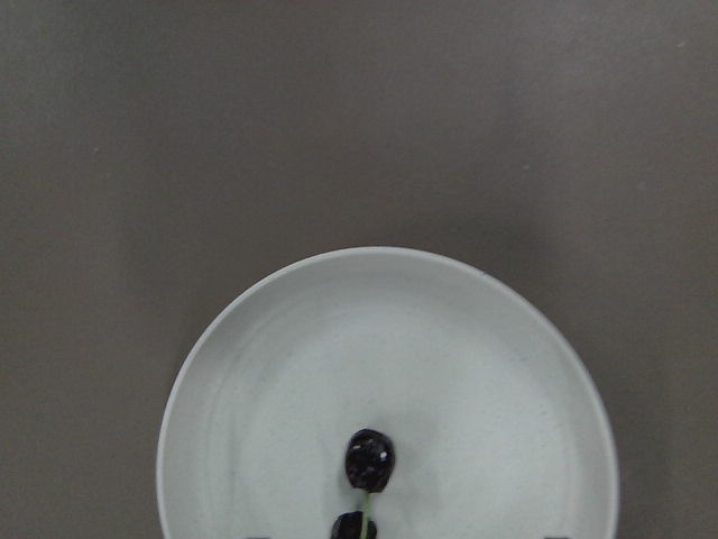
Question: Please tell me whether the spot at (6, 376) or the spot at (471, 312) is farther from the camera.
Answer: the spot at (6, 376)

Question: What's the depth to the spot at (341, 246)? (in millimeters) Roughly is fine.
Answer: around 260 millimeters

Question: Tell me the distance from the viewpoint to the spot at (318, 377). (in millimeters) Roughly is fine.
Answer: around 252 millimeters

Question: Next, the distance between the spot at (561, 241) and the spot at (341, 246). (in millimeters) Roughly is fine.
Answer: around 105 millimeters

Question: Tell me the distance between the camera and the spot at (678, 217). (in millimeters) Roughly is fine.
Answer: around 238 millimeters

